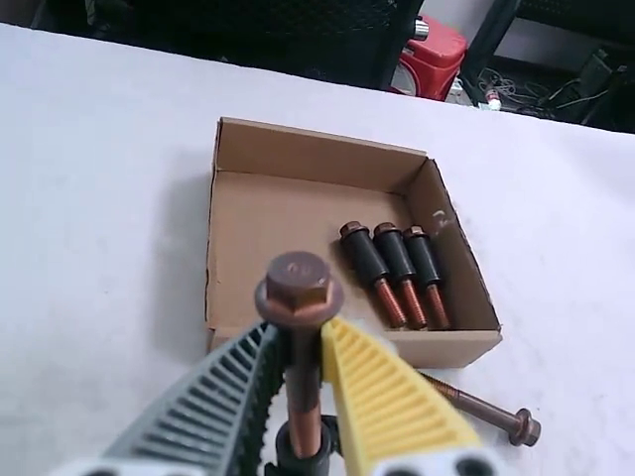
Q: Kindly provide the distance between the bolt at (300, 292) and the spot at pixel (323, 123). Tell me briefly. It may not be in the frame, in which case answer "none".
A: Around 12.2 in, point to point.
Q: farther from camera: the spot at pixel (82, 292) than the spot at pixel (388, 304)? Write 1 for yes and 0 for no.
A: 0
